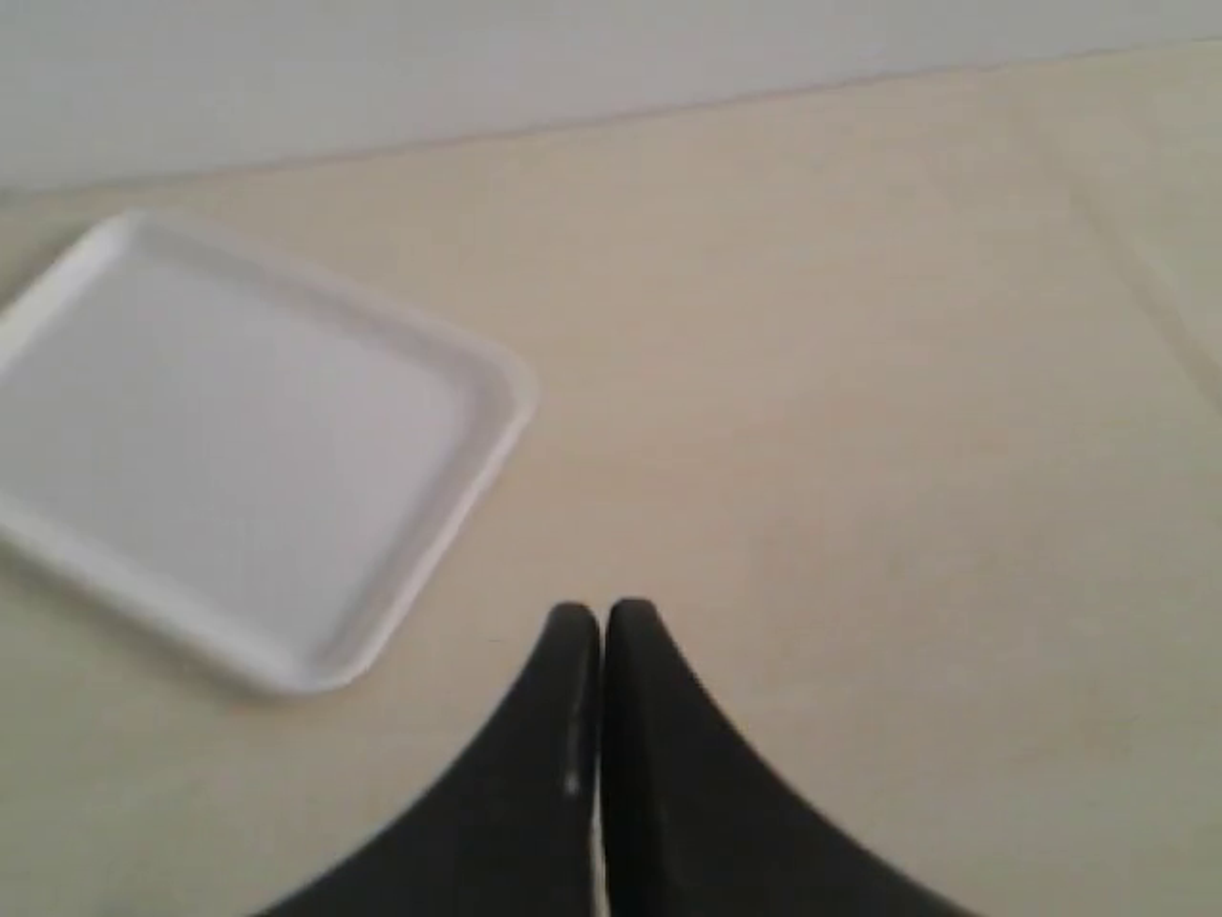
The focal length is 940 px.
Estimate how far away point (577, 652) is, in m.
0.100
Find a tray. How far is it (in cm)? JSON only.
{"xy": [230, 438], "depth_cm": 45.3}
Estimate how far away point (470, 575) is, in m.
0.418
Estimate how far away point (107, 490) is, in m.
0.439
